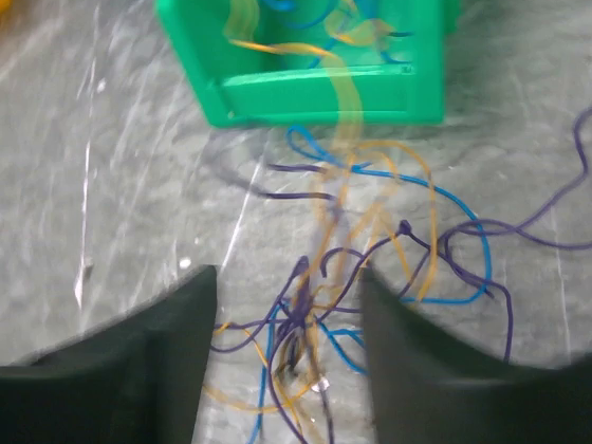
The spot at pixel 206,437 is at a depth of 263 millimetres.
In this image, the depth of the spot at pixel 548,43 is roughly 210 millimetres.
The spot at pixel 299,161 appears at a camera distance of 254 millimetres.
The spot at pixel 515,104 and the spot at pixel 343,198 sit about 94 millimetres from each other.
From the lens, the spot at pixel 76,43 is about 332 millimetres away.
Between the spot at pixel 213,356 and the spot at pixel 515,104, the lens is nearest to the spot at pixel 515,104.
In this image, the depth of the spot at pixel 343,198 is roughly 243 millimetres.
